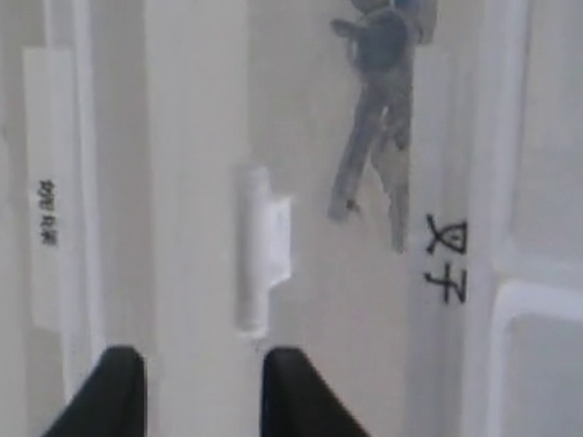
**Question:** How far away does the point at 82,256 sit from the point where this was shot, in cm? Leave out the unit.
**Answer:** 17.7

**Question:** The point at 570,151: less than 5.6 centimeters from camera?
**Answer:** No

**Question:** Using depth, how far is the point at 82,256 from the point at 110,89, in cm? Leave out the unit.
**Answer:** 3.8

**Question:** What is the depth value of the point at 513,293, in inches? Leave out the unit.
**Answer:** 5.4

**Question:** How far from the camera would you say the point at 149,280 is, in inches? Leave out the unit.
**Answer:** 6.9

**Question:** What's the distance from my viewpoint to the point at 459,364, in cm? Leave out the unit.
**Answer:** 14.3

